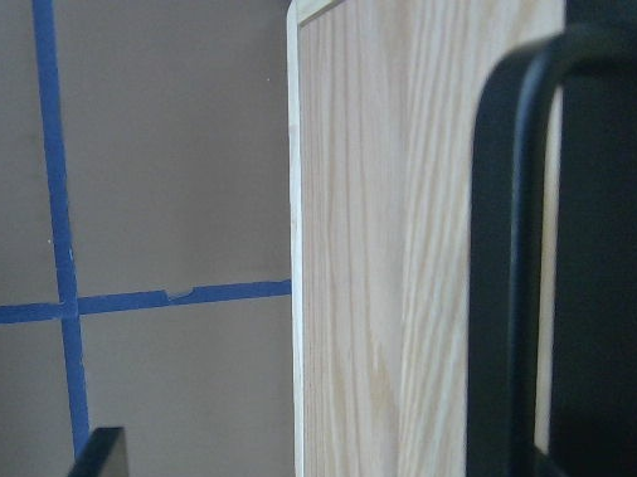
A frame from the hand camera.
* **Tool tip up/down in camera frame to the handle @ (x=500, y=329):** up
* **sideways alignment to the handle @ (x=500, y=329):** 3.7cm right
